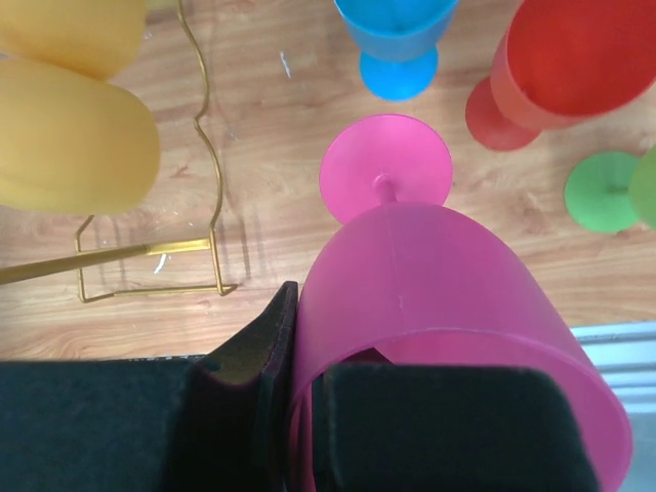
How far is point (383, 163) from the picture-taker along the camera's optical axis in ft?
0.706

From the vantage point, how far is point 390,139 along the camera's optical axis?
0.210 metres

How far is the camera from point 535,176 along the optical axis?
377mm

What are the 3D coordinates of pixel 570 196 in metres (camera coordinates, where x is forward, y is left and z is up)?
(0.372, -0.231, 0.044)

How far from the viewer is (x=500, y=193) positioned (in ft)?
1.258

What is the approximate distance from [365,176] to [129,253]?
0.253 m

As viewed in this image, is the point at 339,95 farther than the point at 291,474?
Yes

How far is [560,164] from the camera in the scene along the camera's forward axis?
0.373 meters

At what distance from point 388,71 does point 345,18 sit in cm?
16.3

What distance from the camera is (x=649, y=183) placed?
25.7 cm

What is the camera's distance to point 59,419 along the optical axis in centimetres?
3.1

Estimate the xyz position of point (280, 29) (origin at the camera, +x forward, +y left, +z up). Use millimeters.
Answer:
(401, 45, 217)

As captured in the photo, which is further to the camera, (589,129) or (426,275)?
(589,129)

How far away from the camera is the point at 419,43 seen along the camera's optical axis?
0.807ft

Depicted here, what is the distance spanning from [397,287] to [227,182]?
0.362 metres

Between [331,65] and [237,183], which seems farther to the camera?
[237,183]

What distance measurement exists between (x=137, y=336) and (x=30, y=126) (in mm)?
337

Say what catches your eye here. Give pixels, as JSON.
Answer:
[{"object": "yellow glasses", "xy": [72, 144]}, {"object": "pink wine glass", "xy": [431, 278]}]
